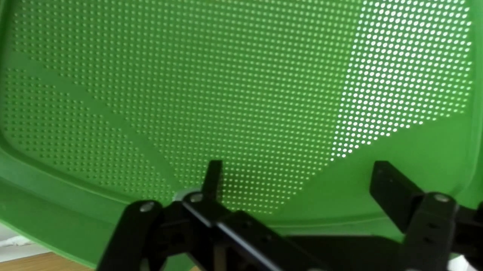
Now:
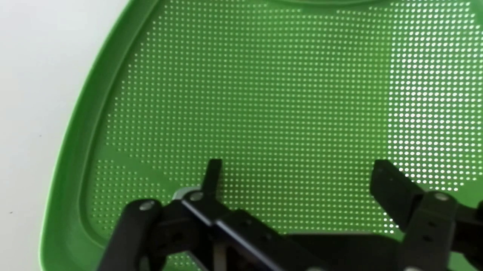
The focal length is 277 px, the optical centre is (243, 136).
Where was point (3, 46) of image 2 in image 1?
out of view
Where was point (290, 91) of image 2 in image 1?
[234, 14]
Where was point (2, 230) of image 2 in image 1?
out of view
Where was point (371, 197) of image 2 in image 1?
moved
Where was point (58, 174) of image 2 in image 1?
out of view
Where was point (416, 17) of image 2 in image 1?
out of view
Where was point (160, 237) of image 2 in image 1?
on the gripper
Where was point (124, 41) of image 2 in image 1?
out of view
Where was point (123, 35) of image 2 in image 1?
out of view
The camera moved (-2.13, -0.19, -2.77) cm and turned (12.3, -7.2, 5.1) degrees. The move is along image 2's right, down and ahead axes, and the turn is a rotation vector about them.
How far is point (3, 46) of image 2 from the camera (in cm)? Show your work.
Match in image 1: out of view, so can't triangulate
Depth by eye ≈ 20.1 cm
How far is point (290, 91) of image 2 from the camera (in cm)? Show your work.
Match in image 1: (234, 14)
Lens distortion: small
Corrected for the turn = (234, 14) rotated by (-12.3, 7.2, -5.1) degrees = (261, 79)
Parallax in x = 261 − 290 = -29 px
Pixels from centre = 261 − 243 = 18 px
Depth = (focal length × move right − pixels from centre × move ahead) / parallax = (277 × (-2.13) − 18 × (-2.77)) / (-29) = (-590.01 − (-49.86)) / (-29) = -540.15 / (-29) = 18.6 cm
